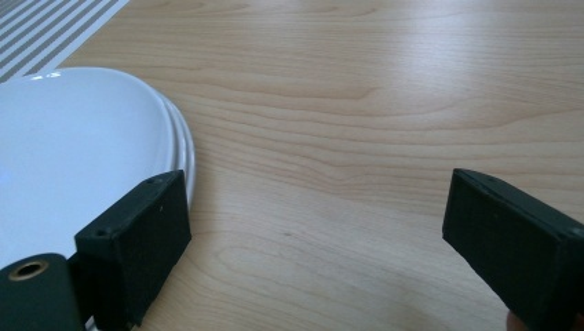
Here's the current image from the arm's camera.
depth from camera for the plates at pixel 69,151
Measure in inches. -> About 7.3 in.
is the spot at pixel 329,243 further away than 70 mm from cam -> Yes.
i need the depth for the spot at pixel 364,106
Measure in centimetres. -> About 18.9 cm.
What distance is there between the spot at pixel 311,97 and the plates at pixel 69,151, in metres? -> About 0.157 m.
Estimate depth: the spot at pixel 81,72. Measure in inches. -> About 7.9 in.
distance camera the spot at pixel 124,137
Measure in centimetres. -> About 18.1 cm.
